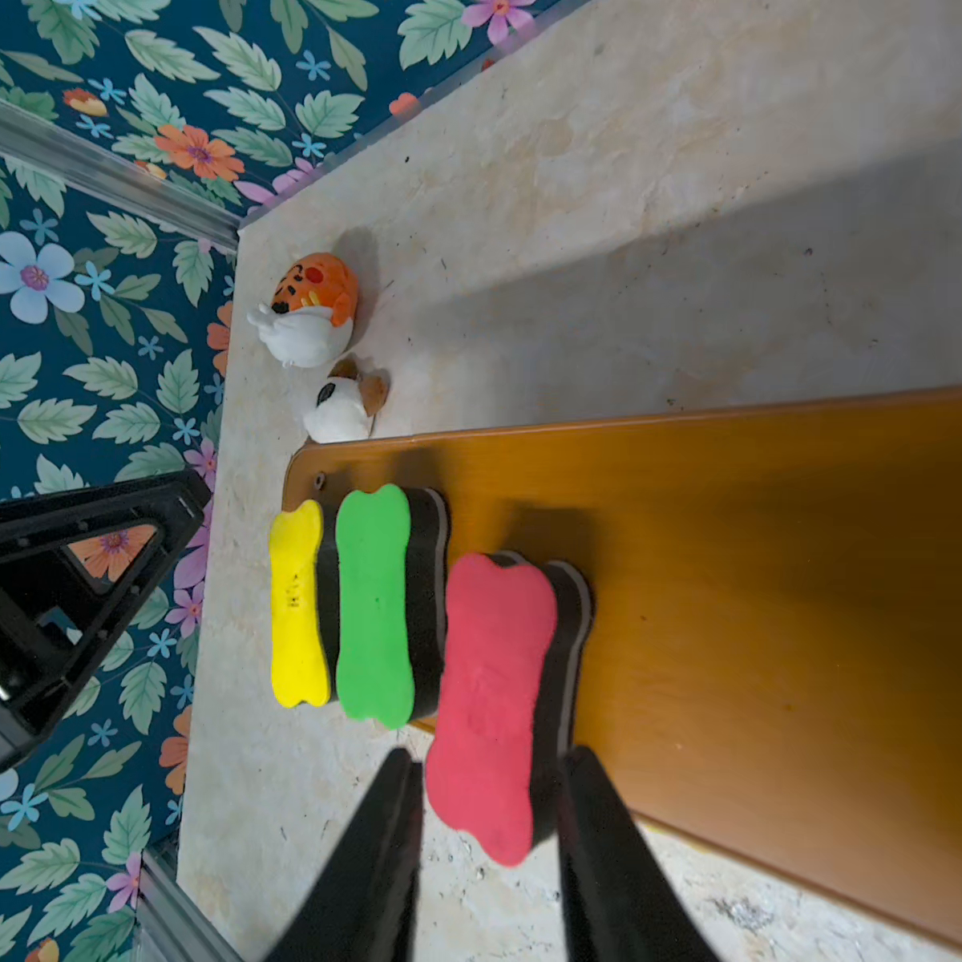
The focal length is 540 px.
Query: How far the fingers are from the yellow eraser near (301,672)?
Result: 4.9 inches.
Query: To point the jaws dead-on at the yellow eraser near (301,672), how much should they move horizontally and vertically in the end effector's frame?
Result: 2.5 inches to the left, 2.5 inches down.
